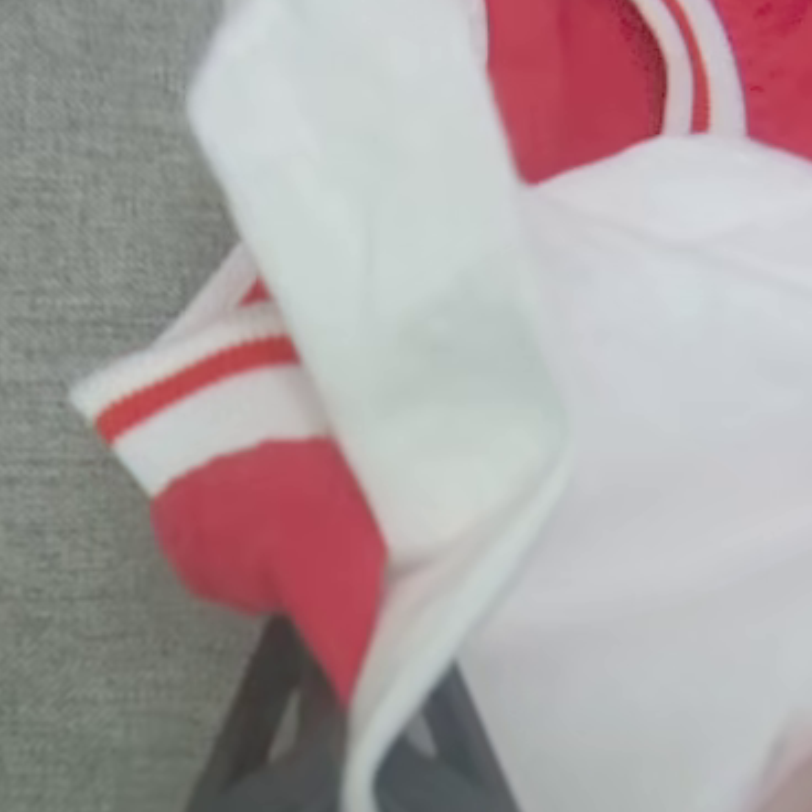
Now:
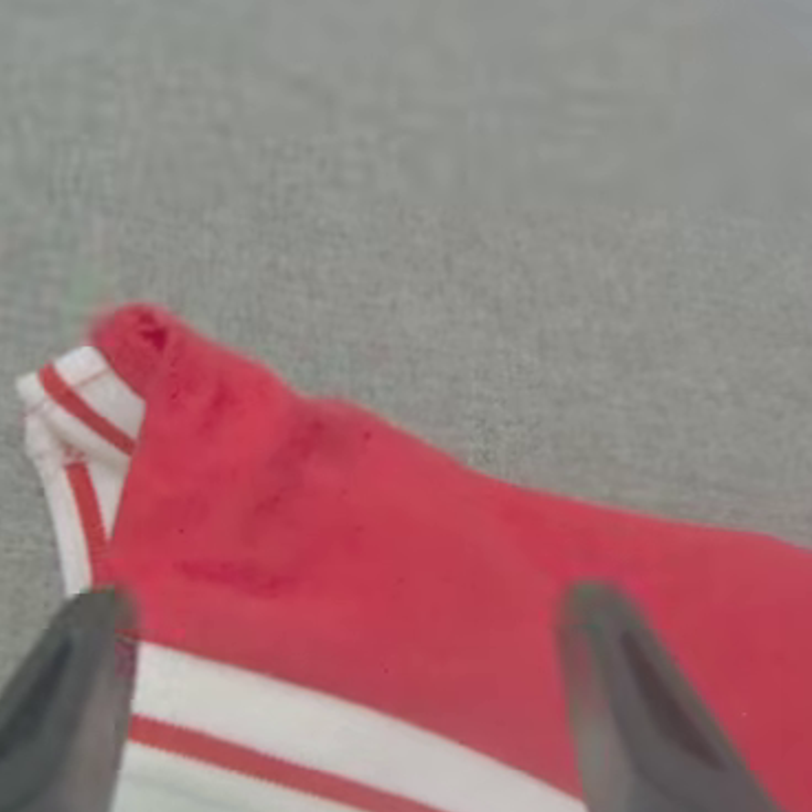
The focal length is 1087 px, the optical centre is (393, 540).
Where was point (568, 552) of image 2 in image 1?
out of view
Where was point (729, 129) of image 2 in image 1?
out of view
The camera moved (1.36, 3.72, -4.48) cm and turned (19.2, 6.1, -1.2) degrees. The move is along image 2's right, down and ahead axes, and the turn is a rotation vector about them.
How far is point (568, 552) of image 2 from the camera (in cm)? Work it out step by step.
In image 1: out of view, so can't triangulate
Estimated depth ≈ 20.8 cm
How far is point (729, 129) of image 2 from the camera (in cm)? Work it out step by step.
In image 1: out of view, so can't triangulate
Estimated depth ≈ 31.7 cm
